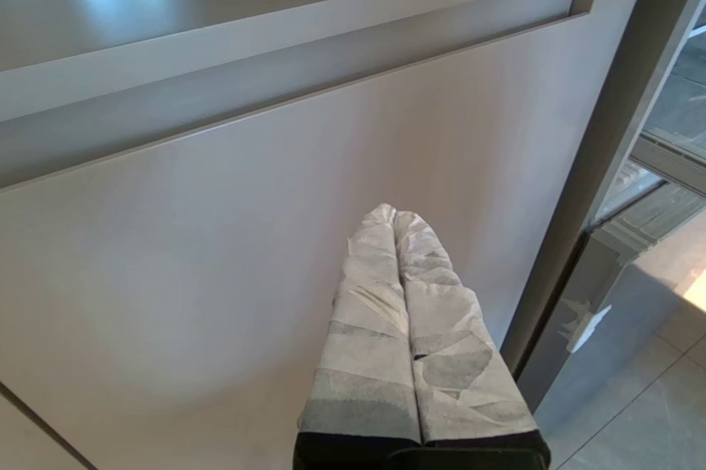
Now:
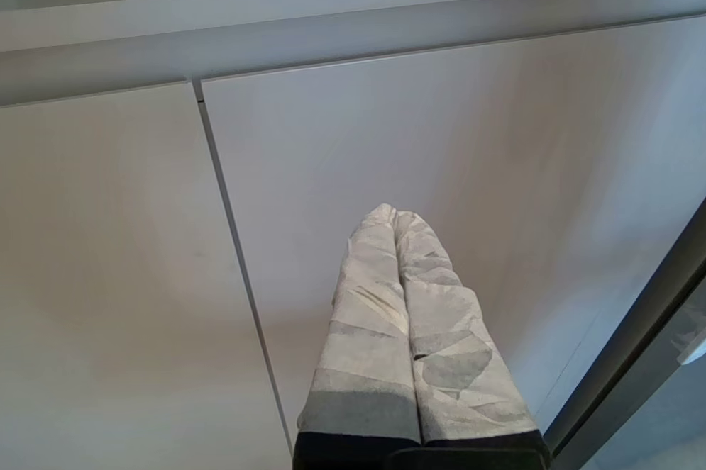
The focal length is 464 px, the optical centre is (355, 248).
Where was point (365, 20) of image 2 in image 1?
[111, 96]
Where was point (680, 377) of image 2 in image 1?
[573, 362]
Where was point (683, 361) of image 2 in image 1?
[572, 349]
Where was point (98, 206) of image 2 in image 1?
out of view
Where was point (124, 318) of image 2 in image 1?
out of view
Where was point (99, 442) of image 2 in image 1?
out of view
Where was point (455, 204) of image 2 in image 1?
[303, 271]
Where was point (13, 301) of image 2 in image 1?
out of view
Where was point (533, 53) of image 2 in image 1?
[345, 100]
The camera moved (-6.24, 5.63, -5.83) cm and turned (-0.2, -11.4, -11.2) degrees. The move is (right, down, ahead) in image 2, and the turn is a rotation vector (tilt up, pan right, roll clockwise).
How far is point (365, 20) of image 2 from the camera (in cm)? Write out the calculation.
In image 1: (111, 96)
Lens distortion: small
Corrected for the turn = (111, 96) rotated by (0.2, 11.4, 11.2) degrees = (249, 72)
Parallax in x = 249 - 365 = -116 px
Pixels from centre = 249 - 355 = -106 px
Depth = (focal length * move right - pixels from centre * move ahead) / parallax = (464 * (-6.24) - (-106) * (-5.83)) / (-116) = (-2895.36 - 617.98) / (-116) = -3513.34 / (-116) = 30.3 cm
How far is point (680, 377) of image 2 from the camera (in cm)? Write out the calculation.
In image 1: (573, 362)
Lens distortion: small
Corrected for the turn = (573, 362) rotated by (0.2, 11.4, 11.2) degrees = (667, 429)
Parallax in y = 429 - 377 = 52 px
Pixels from centre = 429 - 248 = 181 px
Depth = (focal length * move down - pixels from centre * move ahead) / parallax = (464 * 5.63 - 181 * (-5.83)) / 52 = (2612.32 - (-1055.23)) / 52 = 3667.55 / 52 = 70.5 cm
